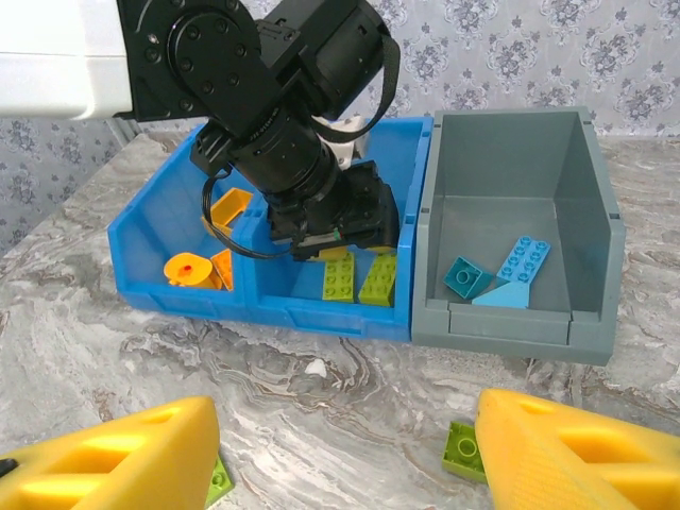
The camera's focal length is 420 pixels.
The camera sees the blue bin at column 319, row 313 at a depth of 0.37 metres.
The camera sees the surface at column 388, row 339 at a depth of 0.38 metres.
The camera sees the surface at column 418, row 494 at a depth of 0.31 metres.
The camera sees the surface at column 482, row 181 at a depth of 0.50 metres.
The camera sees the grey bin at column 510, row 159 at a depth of 0.47 metres.
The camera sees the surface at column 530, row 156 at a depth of 0.46 metres.
